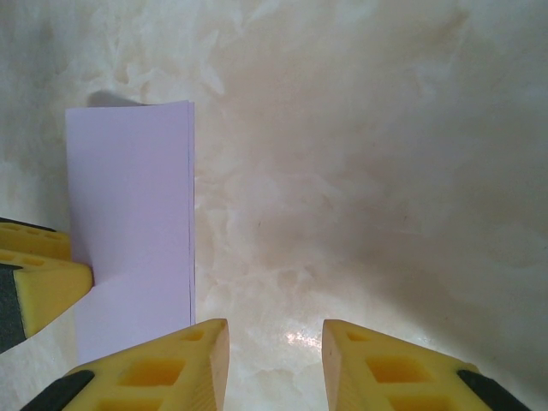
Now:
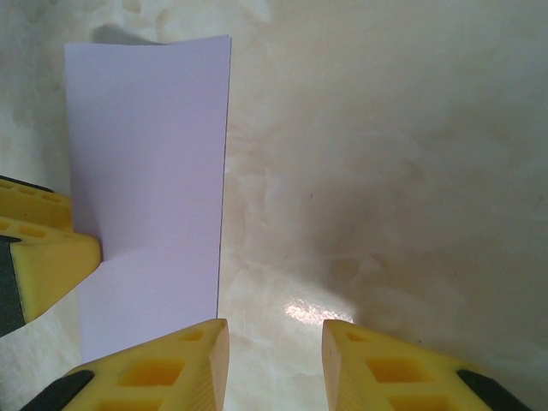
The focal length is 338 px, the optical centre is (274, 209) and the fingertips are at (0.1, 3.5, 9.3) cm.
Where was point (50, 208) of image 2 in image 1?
[52, 245]
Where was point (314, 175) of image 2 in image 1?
[261, 208]
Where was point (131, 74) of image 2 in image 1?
[120, 129]
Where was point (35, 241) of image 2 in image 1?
[35, 269]
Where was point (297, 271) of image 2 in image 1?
[254, 284]
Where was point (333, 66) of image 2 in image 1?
[268, 127]
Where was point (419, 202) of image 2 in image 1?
[332, 224]
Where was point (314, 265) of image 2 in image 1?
[266, 279]
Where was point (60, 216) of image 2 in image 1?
[61, 251]
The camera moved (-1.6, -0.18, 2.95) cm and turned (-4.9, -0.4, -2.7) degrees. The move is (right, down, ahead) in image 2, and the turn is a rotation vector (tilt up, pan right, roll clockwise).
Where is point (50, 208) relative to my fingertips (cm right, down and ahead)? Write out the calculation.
Match in image 1: (52, 245)
Lens distortion: small
With the camera's turn undone = (52, 245) rotated by (4.9, 0.4, 2.7) degrees = (56, 206)
Shift in x = 56 - 50 = 6 px, too small to triangulate
Depth ~ 18.2 cm
Right of the camera = (x - centre x) * depth / focal length = (50 - 274) * 18.2 / 338 = -12.1 cm
Down from the camera = (y - centre y) * depth / focal length = (208 - 209) * 18.2 / 338 = -0.1 cm
Offset = (right, down, depth) - fingertips = (-12.1, -0.1, 18.2) - (0.1, 3.5, 9.3) = (-12.2, -3.6, 8.9) cm
Would closing now pinch that exact spot? no
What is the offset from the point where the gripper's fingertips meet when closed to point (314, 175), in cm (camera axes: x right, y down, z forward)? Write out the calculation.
Match in image 1: (261, 208)
Lens distortion: small
With the camera's turn undone = (261, 208) rotated by (4.9, 0.4, 2.7) degrees = (264, 178)
Shift in x = 264 - 314 = -50 px
Pixels from centre = 264 - 274 = -10 px
Depth = (focal length * move right - pixels from centre * move ahead) / shift = (338 * (-1.6) - (-10) * 2.95) / (-50) = (-540.8 - (-29.5)) / (-50) = -511.3 / (-50) = 10.2 cm
Right of the camera = (x - centre x) * depth / focal length = (314 - 274) * 10.2 / 338 = 1.2 cm
Down from the camera = (y - centre y) * depth / focal length = (175 - 209) * 10.2 / 338 = -1.0 cm
Offset = (right, down, depth) - fingertips = (1.2, -1.0, 10.2) - (0.1, 3.5, 9.3) = (1.1, -4.5, 0.9) cm
Would closing now pinch that exact spot? no
